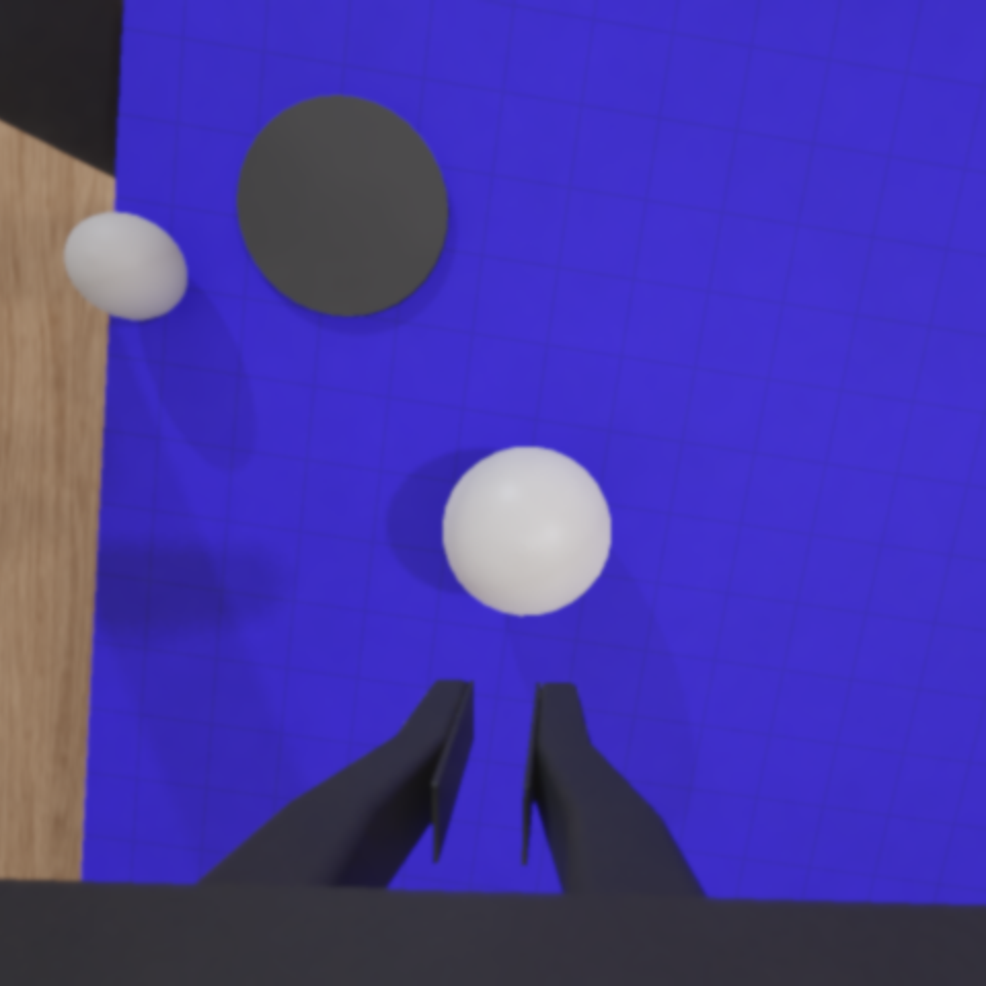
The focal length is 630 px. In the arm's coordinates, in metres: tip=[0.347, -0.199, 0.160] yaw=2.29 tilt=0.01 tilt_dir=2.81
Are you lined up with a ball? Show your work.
Ball: at (526, 531)
Going straight down, the gripper lands at: (535, 556)
Offset right in the picture ≈ -0.003 m
Offset up in the picture ≈ 0.009 m
Picture right, in the arm's axes = (cos(yaw), sin(yaw)) = (cos(2.29), sin(2.29)) = (-0.659, 0.752)
Picture up, in the arm's axes = (-sin(yaw), cos(yaw)) = (-0.752, -0.659)
Move = offset right × picture right + offset up × picture up = -0.003 × (-0.659, 0.752) + 0.009 × (-0.752, -0.659) = (-0.005, -0.008) m
Goal = tip + move = (0.347, -0.199) + (-0.005, -0.008) = (0.342, -0.207) m
Length of the move = √((-0.005)² + (-0.008)²) = 0.009 m
Lined up (within 0.02 m)? 0.009 < 0.02, so yes
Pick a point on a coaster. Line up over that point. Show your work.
Coaster: at (342, 206)
Going straight down, the gripper lands at: (535, 556)
Offset right in the picture ≈ -0.086 m
Offset up in the picture ≈ 0.134 m
Picture right, in the arm's axes = (cos(yaw), sin(yaw)) = (cos(2.29), sin(2.29)) = (-0.659, 0.752)
Picture up, in the arm's axes = (-sin(yaw), cos(yaw)) = (-0.752, -0.659)
Move = offset right × picture right + offset up × picture up = -0.086 × (-0.659, 0.752) + 0.134 × (-0.752, -0.659) = (-0.044, -0.153) m
Goal = tip + move = (0.347, -0.199) + (-0.044, -0.153) = (0.303, -0.352) m
Length of the move = √((-0.044)² + (-0.153)²) = 0.159 m
Lined up already (within 0.02 m)? 0.159 ≥ 0.02, so no
